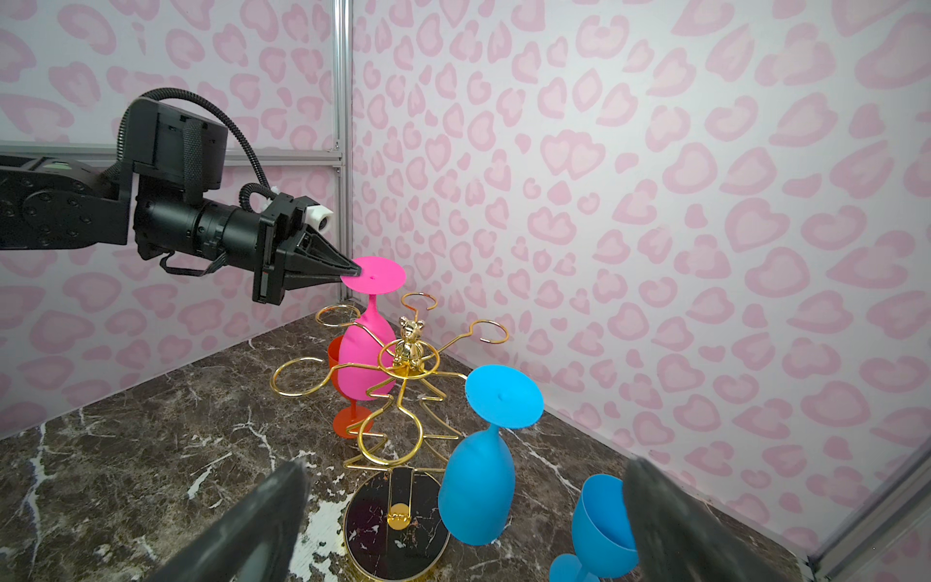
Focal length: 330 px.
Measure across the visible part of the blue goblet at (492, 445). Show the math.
Physical size ≈ 18.7 cm
Edge pixels: (468, 544), (511, 368)
Apparent size = sqrt((511 - 468)^2 + (544 - 368)^2) = 181 px
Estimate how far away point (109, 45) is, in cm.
51.6
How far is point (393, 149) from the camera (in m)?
0.829
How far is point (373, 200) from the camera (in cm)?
91.4
